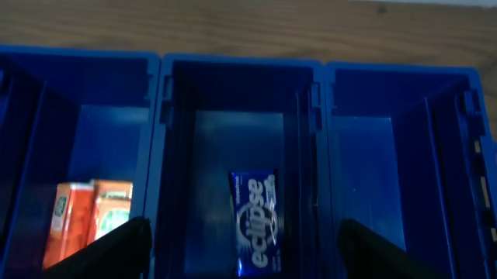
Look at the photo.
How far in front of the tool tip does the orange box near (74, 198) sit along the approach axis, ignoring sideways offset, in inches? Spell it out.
Three inches
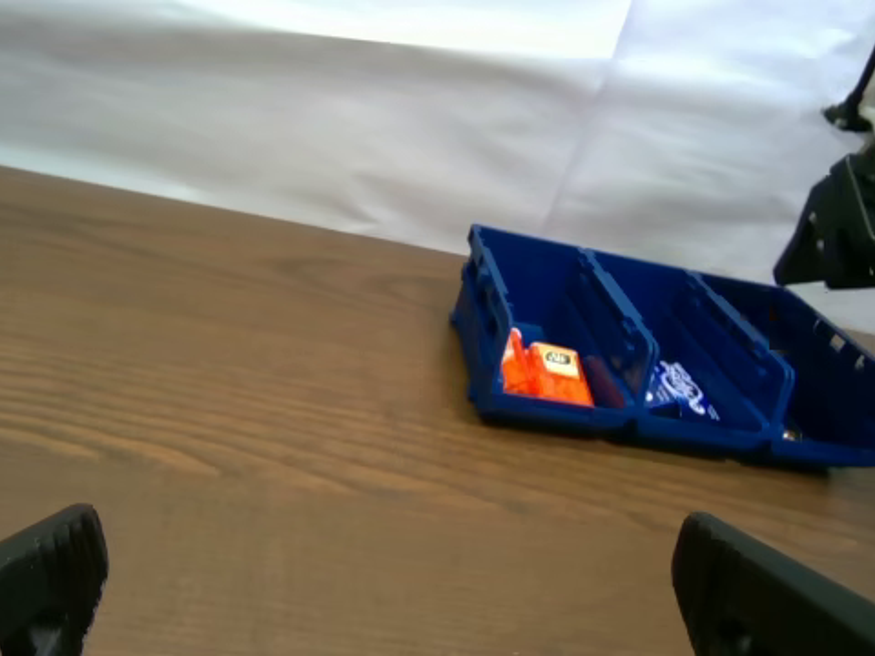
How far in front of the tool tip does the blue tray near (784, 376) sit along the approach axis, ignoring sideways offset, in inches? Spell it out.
Eleven inches
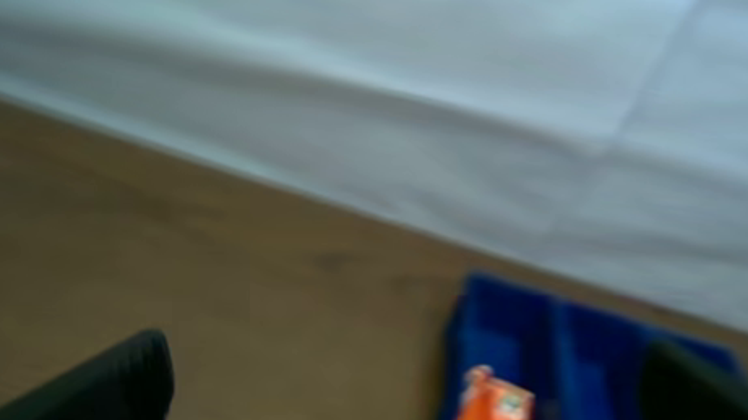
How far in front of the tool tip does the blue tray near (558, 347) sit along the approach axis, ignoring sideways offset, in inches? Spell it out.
Twelve inches
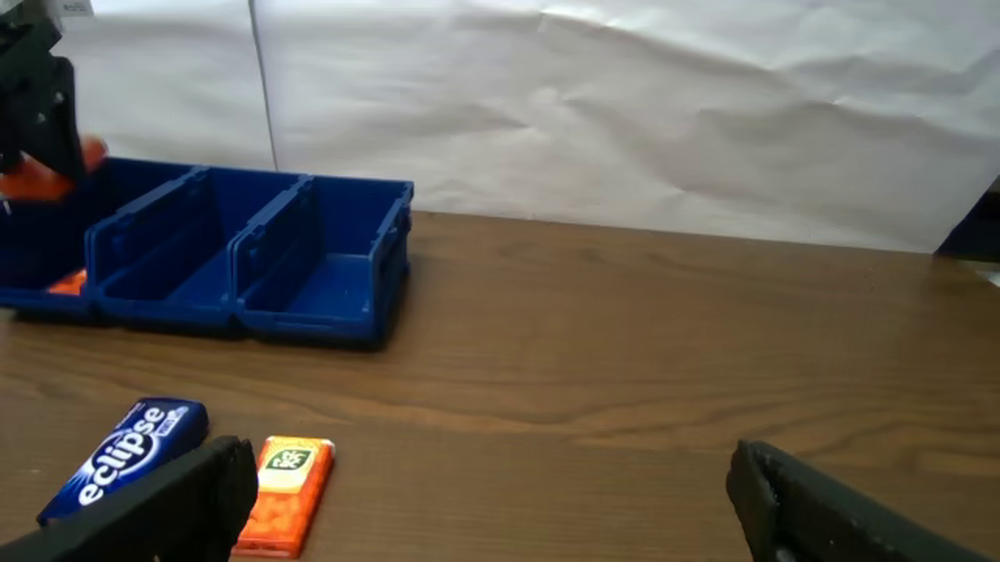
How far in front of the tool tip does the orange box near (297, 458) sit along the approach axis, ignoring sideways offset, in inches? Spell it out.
Five inches
